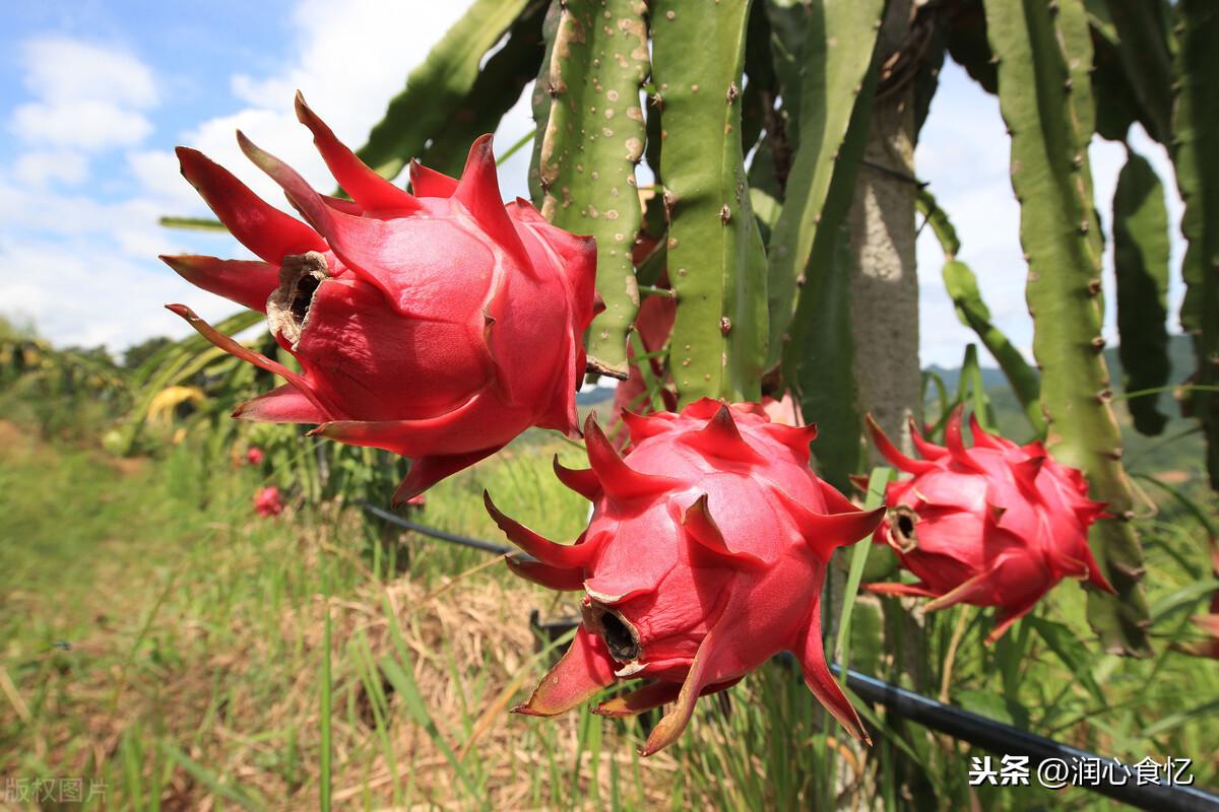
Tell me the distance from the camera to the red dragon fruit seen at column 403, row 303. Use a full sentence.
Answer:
The red dragon fruit seen at column 403, row 303 appears at a camera distance of 264 millimetres.
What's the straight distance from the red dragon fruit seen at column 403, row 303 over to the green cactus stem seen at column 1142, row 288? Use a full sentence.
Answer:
The distance from the red dragon fruit seen at column 403, row 303 to the green cactus stem seen at column 1142, row 288 is 758 millimetres.
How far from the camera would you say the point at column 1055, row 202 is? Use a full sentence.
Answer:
The distance from the camera to the point at column 1055, row 202 is 545 millimetres.
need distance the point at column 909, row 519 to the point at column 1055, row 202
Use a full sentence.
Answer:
The segment joining the point at column 909, row 519 and the point at column 1055, row 202 has a length of 243 millimetres.
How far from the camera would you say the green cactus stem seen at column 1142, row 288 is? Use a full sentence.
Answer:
The green cactus stem seen at column 1142, row 288 appears at a camera distance of 773 millimetres.
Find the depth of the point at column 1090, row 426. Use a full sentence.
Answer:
Looking through the camera, the point at column 1090, row 426 is about 531 millimetres away.
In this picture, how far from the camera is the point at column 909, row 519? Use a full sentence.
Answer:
From the viewpoint of this photo, the point at column 909, row 519 is 470 millimetres away.
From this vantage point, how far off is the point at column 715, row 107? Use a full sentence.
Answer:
The estimated depth of the point at column 715, row 107 from the camera is 421 millimetres.
